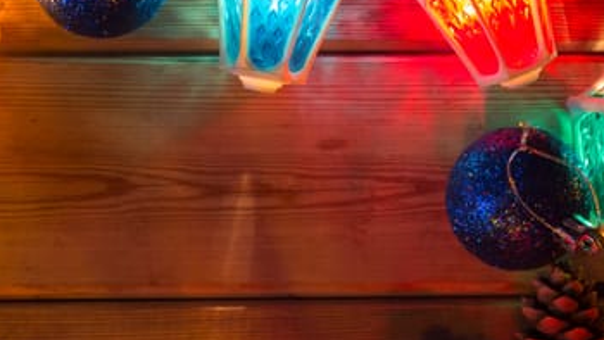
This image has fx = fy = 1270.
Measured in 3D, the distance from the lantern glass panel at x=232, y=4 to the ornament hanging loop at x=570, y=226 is 5 inches.
